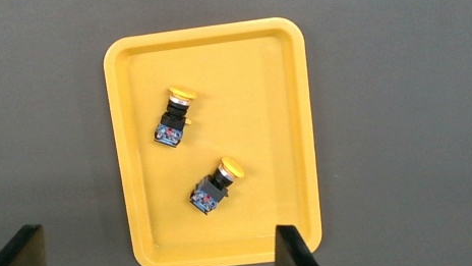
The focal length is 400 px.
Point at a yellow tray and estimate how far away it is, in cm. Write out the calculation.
Position in the image: (248, 114)
Opposite edges: (200, 28), (232, 264)
Span in the image = √((232 − 200)² + (264 − 28)²) = 238 px
Real span ≈ 32.8 cm
Distance from the camera = focal length × real span / span in the image = 400 × 32.8 / 238 = 55.1 cm
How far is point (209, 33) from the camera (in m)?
0.510
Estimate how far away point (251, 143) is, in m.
0.553
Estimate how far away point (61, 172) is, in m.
0.580
